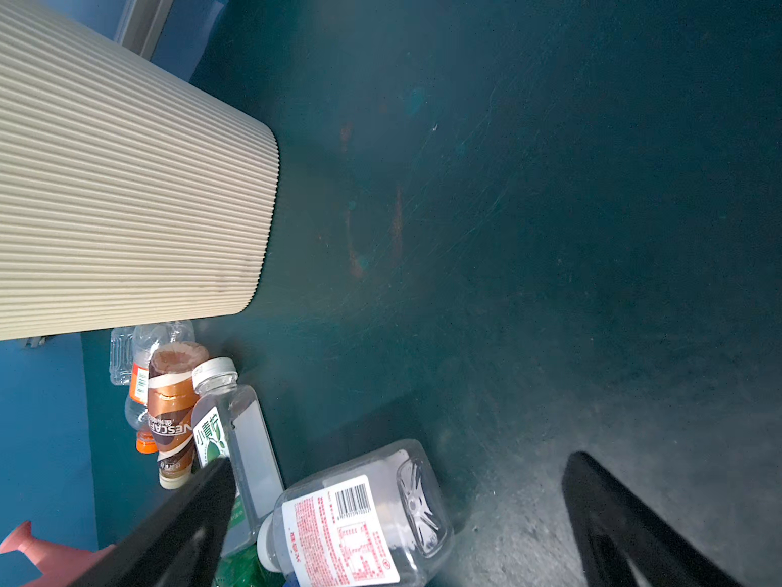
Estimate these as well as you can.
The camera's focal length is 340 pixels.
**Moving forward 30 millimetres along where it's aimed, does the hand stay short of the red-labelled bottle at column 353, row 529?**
Yep.

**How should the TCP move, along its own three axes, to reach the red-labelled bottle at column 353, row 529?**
1.9 centimetres to the left, 12.3 centimetres down and 5.4 centimetres forward.

